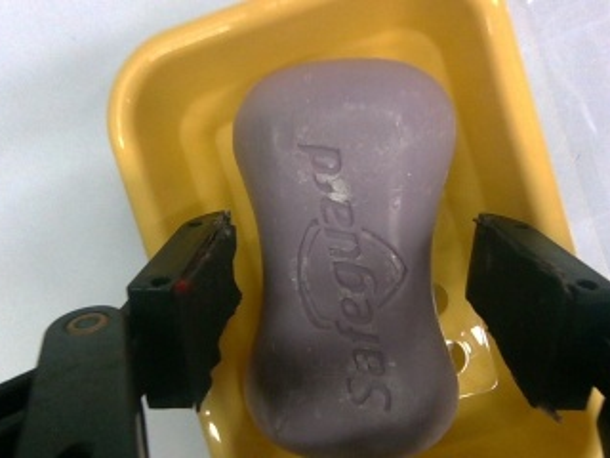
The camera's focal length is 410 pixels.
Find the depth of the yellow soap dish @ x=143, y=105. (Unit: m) About 0.096 meters.
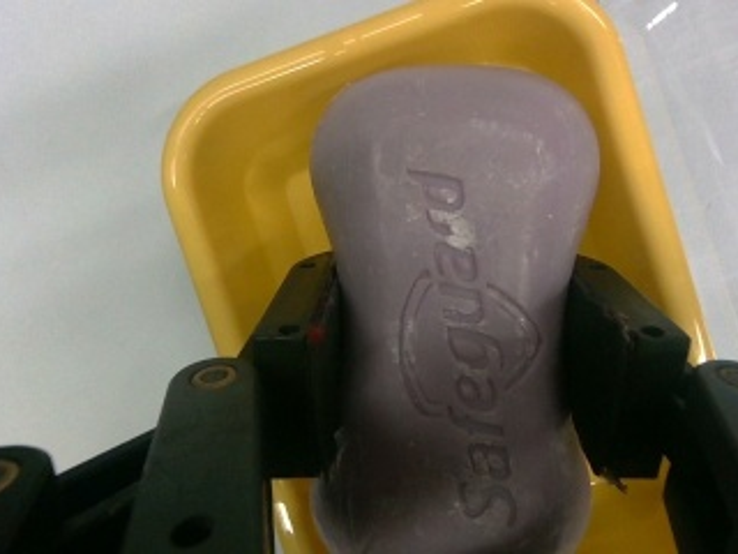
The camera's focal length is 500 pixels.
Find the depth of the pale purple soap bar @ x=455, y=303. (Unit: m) About 0.071 meters.
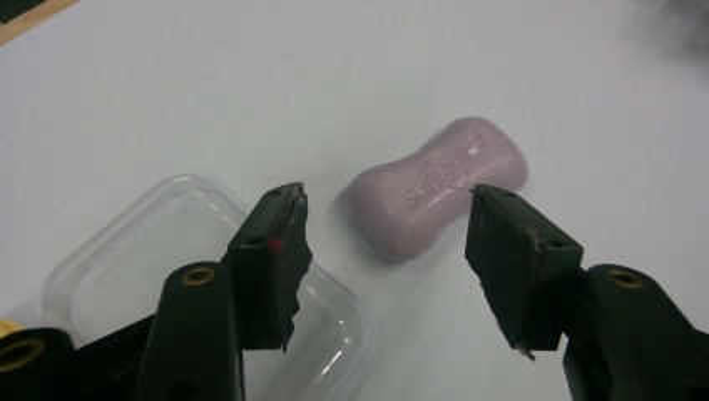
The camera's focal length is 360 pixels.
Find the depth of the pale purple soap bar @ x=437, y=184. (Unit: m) About 0.170 meters.
